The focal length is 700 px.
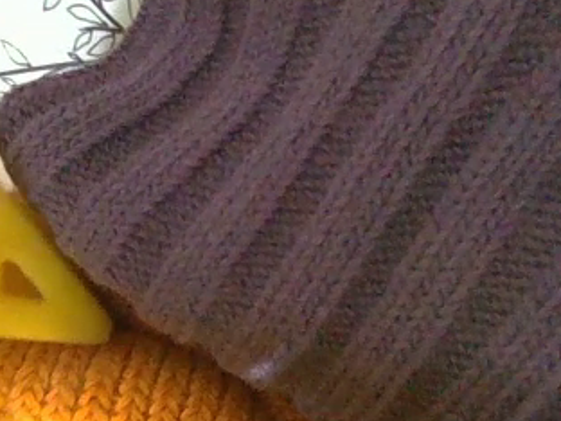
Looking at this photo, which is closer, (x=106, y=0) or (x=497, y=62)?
(x=497, y=62)

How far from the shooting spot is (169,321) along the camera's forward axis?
0.246 ft

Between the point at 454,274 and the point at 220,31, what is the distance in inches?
1.42

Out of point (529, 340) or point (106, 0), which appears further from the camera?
point (106, 0)

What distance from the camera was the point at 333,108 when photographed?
2.72 inches

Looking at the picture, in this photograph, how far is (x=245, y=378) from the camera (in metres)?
0.08

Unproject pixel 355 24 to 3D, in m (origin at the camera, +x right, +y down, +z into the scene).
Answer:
(0.007, -0.018, 0.068)

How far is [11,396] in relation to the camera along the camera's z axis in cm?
7.8

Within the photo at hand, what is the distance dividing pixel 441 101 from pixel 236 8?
25 millimetres

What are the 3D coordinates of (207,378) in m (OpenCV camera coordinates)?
(-0.009, 0.020, 0.082)

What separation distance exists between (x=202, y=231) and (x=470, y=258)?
0.087 ft

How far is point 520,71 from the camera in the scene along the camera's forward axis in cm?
6.2

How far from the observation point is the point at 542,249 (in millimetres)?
63

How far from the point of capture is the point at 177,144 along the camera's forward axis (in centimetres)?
7.6

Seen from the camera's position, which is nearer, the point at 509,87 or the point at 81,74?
the point at 509,87

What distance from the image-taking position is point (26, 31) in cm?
10.1

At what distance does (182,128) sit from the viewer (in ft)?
0.25

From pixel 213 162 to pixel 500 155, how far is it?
2.9cm

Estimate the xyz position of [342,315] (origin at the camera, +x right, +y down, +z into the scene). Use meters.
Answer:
(0.006, 0.010, 0.070)

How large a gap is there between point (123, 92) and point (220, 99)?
0.040 ft

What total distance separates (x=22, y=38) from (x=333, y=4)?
0.178 feet
